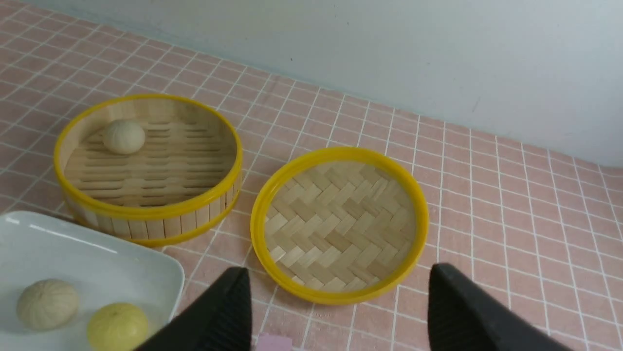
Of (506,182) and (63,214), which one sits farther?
(506,182)

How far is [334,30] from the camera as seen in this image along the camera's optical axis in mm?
761

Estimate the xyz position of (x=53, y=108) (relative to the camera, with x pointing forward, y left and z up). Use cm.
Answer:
(68.6, 41.3, 11.5)

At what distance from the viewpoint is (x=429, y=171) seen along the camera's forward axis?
723mm

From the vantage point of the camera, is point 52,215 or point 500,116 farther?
point 500,116

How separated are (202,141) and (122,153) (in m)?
0.108

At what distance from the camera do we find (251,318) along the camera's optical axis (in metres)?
0.118

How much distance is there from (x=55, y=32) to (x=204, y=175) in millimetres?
502

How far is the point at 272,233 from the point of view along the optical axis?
0.576m

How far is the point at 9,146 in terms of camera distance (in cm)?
61.9

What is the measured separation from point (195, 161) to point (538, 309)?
493 mm

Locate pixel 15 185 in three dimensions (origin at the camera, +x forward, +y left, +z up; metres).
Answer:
(0.574, 0.395, -0.002)

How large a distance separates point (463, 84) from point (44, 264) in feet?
2.212

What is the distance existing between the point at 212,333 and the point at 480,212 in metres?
0.645

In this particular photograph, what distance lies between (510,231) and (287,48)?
0.491 m

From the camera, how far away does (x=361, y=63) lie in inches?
31.14

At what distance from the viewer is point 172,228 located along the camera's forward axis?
1.730 feet

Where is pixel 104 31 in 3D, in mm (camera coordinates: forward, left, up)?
(863, 419, 295)

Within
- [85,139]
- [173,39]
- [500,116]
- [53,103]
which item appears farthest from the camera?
[173,39]

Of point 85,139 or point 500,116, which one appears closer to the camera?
point 85,139

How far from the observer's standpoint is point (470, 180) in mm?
725

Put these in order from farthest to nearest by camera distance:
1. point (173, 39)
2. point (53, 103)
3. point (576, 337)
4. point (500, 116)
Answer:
point (173, 39) > point (500, 116) > point (53, 103) > point (576, 337)

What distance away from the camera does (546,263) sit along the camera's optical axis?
0.622 meters
